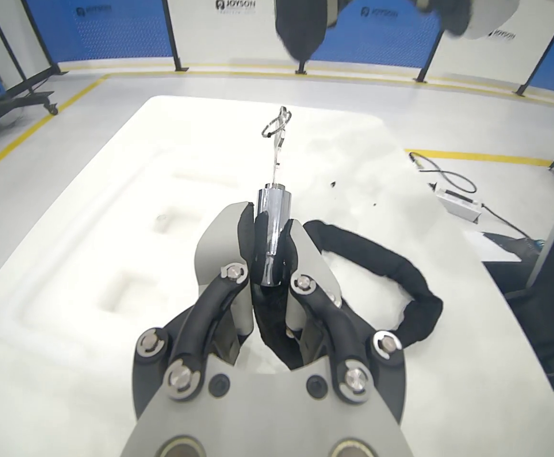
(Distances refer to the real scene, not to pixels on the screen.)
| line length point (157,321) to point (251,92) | 245.5 cm |
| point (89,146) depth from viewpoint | 145.3 cm |
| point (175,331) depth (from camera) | 7.7 cm |
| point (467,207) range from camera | 118.1 cm |
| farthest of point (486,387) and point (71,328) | Point (486,387) |
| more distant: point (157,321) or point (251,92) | Point (251,92) |
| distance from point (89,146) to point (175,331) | 194.1 cm |
